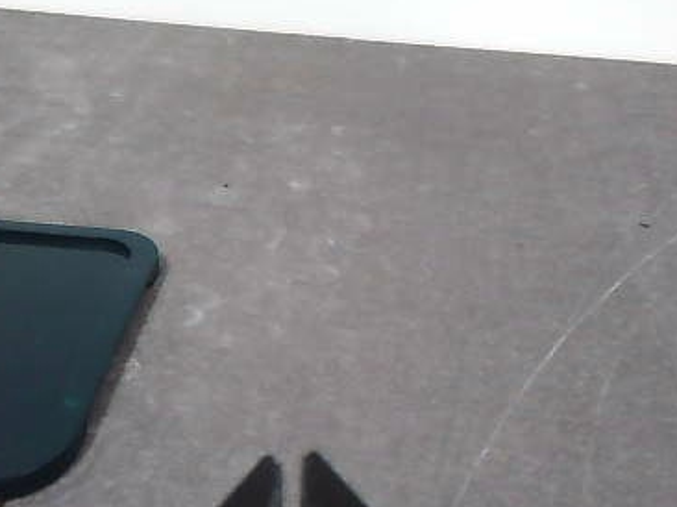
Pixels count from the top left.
the point at (x=145, y=470) distance to camera: 27 cm.
less depth (the point at (x=219, y=404) vs the point at (x=246, y=298)): The point at (x=219, y=404).
distant one of the point at (x=603, y=256), the point at (x=585, y=380): The point at (x=603, y=256).
the point at (x=241, y=293) camera depth: 37 cm.
the point at (x=356, y=171) camera depth: 49 cm.
distance the point at (x=603, y=256) to the point at (x=246, y=298): 18 cm.
